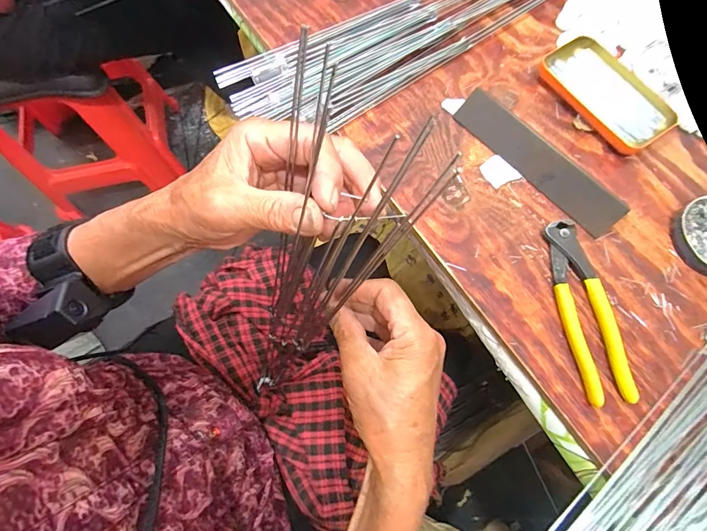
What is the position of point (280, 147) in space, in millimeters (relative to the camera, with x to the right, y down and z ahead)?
(-42, -67, 225)

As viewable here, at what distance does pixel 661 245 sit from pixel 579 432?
20.1 centimetres

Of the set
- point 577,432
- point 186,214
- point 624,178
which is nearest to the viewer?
point 186,214

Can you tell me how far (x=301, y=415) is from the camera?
0.444 metres

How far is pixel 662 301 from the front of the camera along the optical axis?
1.212ft

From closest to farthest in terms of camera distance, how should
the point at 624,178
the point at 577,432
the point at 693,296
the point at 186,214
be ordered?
the point at 186,214 < the point at 577,432 < the point at 693,296 < the point at 624,178

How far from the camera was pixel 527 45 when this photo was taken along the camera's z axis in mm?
471

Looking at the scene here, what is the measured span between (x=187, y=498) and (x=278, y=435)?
0.644ft

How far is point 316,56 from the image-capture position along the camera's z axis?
0.456 metres

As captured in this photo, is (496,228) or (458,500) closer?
(496,228)

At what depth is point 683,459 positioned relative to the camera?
322mm

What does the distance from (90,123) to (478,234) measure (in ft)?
3.186

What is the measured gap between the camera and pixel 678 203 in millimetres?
401

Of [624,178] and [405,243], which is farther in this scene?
[405,243]

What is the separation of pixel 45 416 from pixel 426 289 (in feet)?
2.908

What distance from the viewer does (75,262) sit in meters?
0.287

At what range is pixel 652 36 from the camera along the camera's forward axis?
0.458 meters

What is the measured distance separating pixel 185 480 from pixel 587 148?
487mm

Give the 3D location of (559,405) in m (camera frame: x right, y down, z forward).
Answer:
(0.176, 0.120, 0.340)

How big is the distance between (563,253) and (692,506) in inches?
8.66

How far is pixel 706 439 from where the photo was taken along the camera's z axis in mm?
327

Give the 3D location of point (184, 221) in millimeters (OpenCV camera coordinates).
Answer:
(-101, -26, 237)

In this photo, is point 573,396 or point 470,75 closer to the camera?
point 573,396
